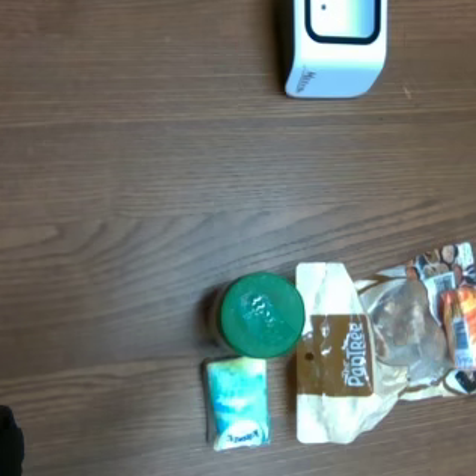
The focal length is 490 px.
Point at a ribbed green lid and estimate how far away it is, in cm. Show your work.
Location: (261, 306)
Edges: (219, 315), (303, 315)
Size in pixels = 303 - 219 = 84 px
Physical size ≈ 6.5 cm
Depth = focal length · physical size / size in pixels = 490 · 6.5 / 84 = 37.9 cm
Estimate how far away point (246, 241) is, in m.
0.460
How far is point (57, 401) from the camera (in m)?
0.402
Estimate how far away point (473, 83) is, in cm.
55.1
